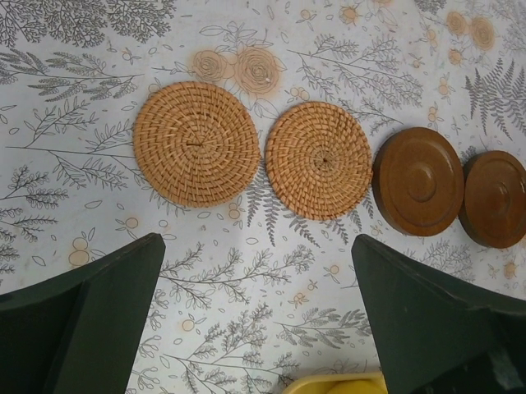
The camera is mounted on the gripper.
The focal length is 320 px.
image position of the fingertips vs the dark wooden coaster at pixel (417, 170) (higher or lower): Lower.
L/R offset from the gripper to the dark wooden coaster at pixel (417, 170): 0.157 metres right.
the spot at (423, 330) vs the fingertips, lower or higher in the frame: Lower.
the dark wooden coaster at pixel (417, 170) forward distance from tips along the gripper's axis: 0.146 metres.
